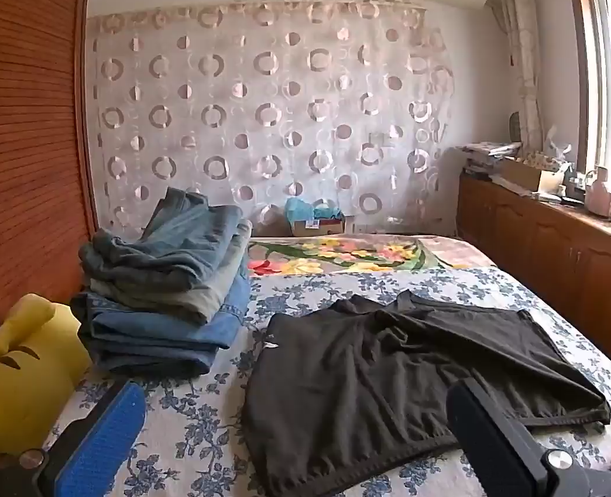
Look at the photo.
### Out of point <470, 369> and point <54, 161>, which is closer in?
Point <470, 369>.

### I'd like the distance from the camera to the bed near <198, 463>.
9.9 inches.

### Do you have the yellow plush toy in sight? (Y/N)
Y.

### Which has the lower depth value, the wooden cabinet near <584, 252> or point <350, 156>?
The wooden cabinet near <584, 252>.

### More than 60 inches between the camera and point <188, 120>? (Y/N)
Y.

